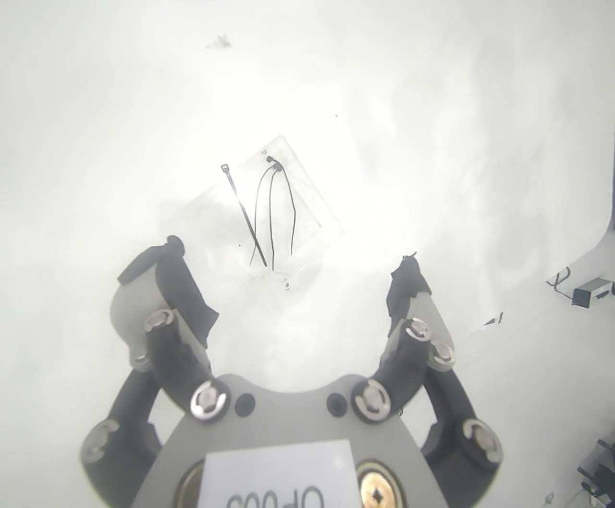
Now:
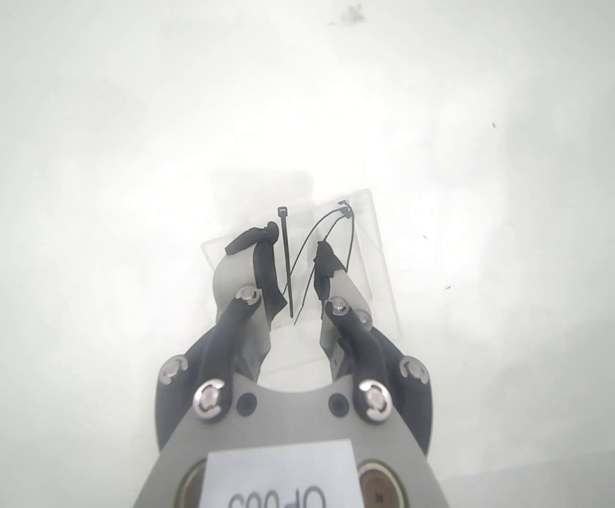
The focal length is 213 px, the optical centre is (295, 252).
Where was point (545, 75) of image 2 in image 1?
[357, 83]
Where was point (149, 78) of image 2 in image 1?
[50, 87]
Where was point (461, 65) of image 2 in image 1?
[305, 77]
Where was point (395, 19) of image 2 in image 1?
[253, 46]
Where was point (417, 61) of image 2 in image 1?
[275, 74]
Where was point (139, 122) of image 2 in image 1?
[44, 126]
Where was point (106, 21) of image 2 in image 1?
out of view
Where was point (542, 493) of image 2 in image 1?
hidden
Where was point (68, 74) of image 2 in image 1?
out of view
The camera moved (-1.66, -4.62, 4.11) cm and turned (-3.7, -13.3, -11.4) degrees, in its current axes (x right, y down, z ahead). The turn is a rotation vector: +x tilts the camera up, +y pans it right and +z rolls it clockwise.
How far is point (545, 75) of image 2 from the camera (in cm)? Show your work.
In image 1: (357, 83)
Lens distortion: small
With the camera's turn undone = (357, 83) rotated by (3.7, 13.3, 11.4) degrees = (463, 59)
Shift in x = 463 − 545 = -82 px
Pixels from centre = 463 − 295 = 168 px
Depth = (focal length × move right − pixels from centre × move ahead) ÷ shift = (213 × (-1.66) − 168 × 4.11) ÷ (-82) = (-353.58 − 690.48) ÷ (-82) = -1044.06 ÷ (-82) = 12.7 cm
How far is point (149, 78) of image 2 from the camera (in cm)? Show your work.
In image 1: (50, 87)
Lens distortion: small
With the camera's turn undone = (50, 87) rotated by (3.7, 13.3, 11.4) degrees = (163, 62)
Shift in y = 62 − 78 = -16 px
Pixels from centre = 62 − 252 = -190 px
Depth = (focal length × move down − pixels from centre × move ahead) ÷ shift = (213 × (-4.62) − (-190) × 4.11) ÷ (-16) = (-984.06 − (-780.9)) ÷ (-16) = -203.16 ÷ (-16) = 12.7 cm
